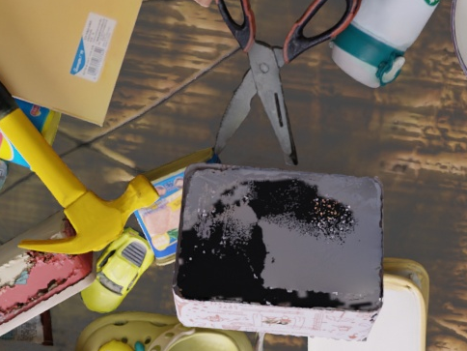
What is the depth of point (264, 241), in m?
0.736
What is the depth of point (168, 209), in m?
0.846
